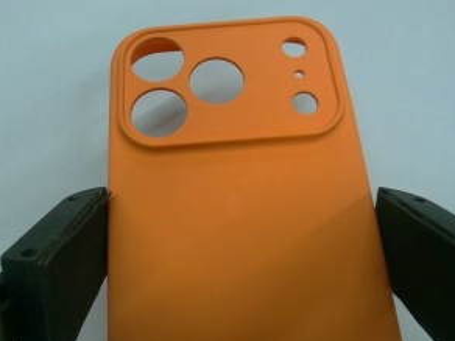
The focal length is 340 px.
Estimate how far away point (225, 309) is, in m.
0.078
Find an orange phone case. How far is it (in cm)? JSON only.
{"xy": [248, 287], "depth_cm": 7.9}
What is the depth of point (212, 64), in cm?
15.8
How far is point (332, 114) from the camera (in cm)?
9.0
